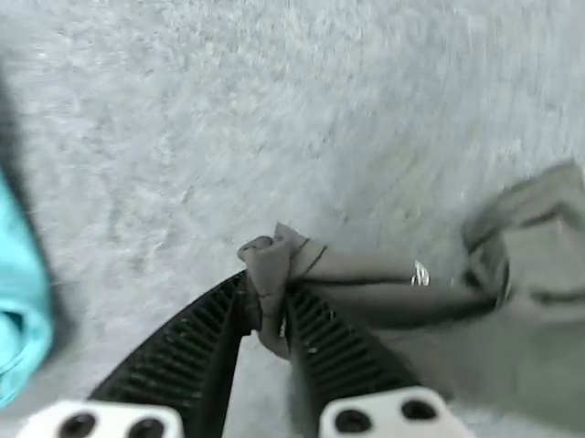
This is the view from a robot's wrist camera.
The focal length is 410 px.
Need depth of point x=113, y=419 from the camera. In millimetres, please.
Answer: 71 millimetres
Is point x=343, y=58 set back farther from the camera than point x=214, y=306?
Answer: yep
What is the depth value of point x=79, y=96? In millimetres, please.
Answer: 269 millimetres
Tell me which of point x=324, y=349 and point x=105, y=165 sits nearer to the lens.
Answer: point x=324, y=349
Depth of point x=331, y=207 from the viewer? In millimetres, please.
Answer: 286 millimetres
